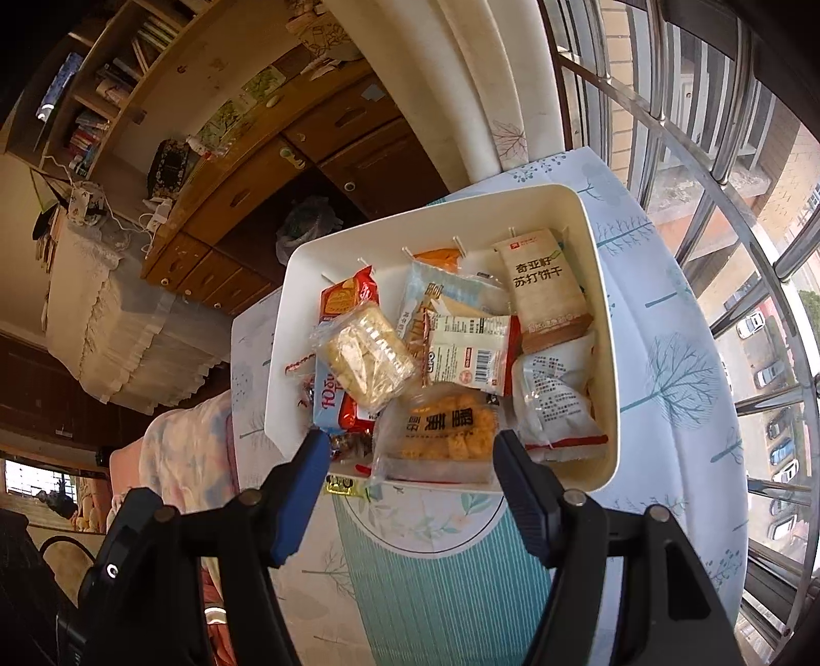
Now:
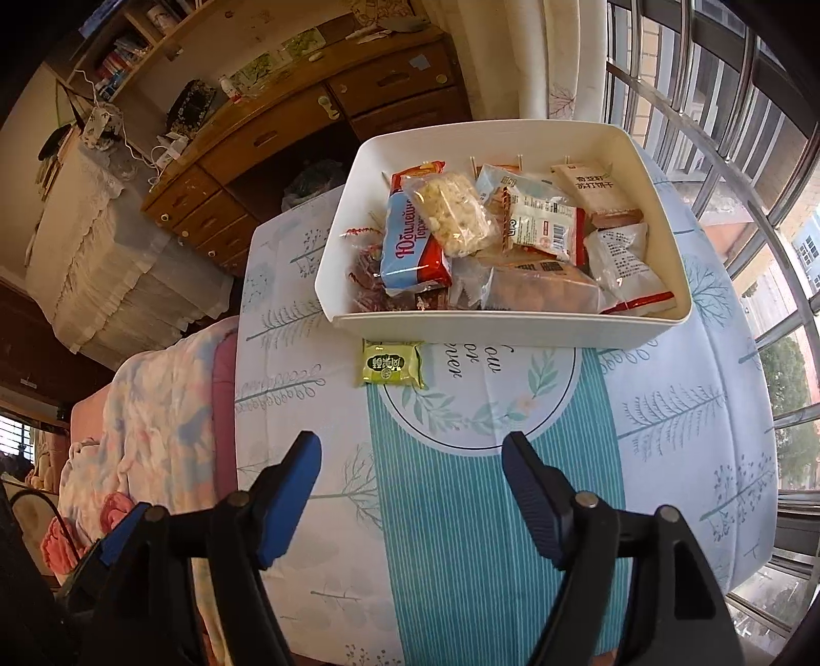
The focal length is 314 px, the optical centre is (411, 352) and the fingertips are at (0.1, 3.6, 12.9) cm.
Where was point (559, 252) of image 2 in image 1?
[483, 385]
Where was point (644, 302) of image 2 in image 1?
[574, 443]
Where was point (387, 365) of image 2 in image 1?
[341, 483]
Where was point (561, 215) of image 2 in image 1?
[488, 336]
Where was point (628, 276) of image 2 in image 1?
[553, 419]
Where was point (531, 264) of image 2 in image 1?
[443, 414]
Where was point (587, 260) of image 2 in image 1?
[512, 395]
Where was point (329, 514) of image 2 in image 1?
[318, 585]
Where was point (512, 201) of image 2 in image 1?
[431, 326]
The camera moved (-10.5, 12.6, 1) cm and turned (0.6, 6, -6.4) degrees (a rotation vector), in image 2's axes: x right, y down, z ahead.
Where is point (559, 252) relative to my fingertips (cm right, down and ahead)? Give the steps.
Same point in image 1: (483, 385)
Lens distortion: too large to triangulate
Depth ≈ 25.2 cm
Right of the camera ≈ 13.5 cm
Down from the camera ≈ -9.1 cm
From the fingertips = (right, down, depth) - fingertips = (13.5, -9.1, 25.2) - (0.1, 3.6, 12.9) = (13.4, -12.7, 12.3) cm
Between the fingers? no
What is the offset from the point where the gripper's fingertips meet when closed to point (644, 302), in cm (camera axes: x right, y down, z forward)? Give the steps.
Same point in image 1: (574, 443)
Lens distortion: too large to triangulate
Depth ≈ 20.8 cm
Right of the camera ≈ 19.7 cm
Down from the camera ≈ -4.3 cm
From the fingertips = (right, down, depth) - fingertips = (19.7, -4.3, 20.8) - (0.1, 3.6, 12.9) = (19.6, -7.9, 7.9) cm
Between the fingers? no
